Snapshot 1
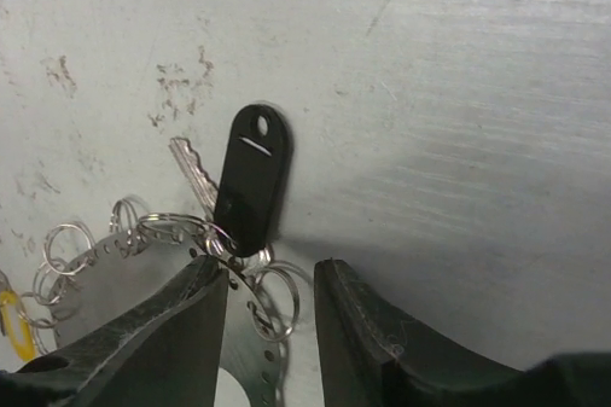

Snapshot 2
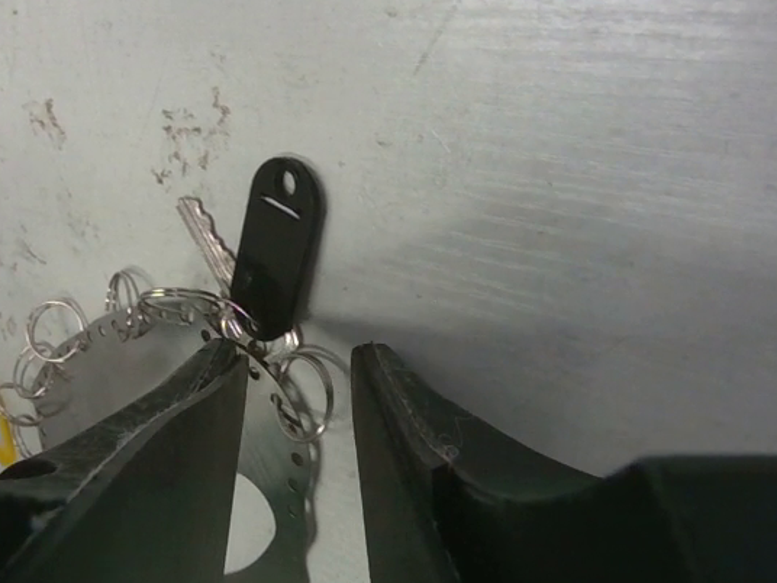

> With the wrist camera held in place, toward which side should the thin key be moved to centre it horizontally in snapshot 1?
right
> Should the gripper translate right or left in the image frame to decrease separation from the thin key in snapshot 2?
left
